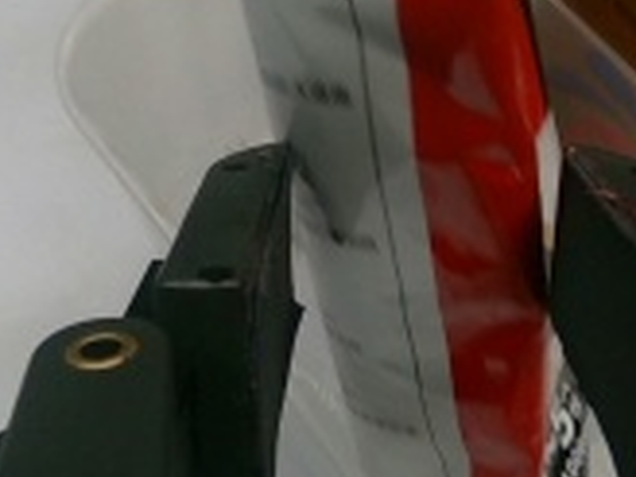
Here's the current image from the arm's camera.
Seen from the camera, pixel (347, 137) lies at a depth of 9.5 cm.
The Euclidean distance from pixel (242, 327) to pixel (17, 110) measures 21.0 cm.
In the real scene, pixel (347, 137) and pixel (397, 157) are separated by 0.6 cm, point to point.
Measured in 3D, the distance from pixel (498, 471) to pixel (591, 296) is 3.6 cm.
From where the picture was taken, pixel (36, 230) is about 24.5 cm away.
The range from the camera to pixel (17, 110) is 26.0 cm.
